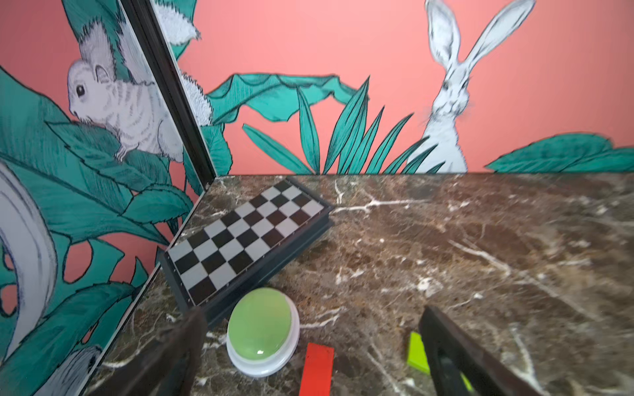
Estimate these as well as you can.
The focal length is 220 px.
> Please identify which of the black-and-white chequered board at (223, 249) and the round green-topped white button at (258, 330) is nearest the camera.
the round green-topped white button
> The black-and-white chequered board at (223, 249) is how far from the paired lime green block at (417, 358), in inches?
about 10.7 inches
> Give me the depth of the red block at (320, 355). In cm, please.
about 24.1 centimetres
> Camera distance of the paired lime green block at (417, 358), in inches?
about 9.3 inches
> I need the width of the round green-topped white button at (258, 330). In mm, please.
about 72 millimetres
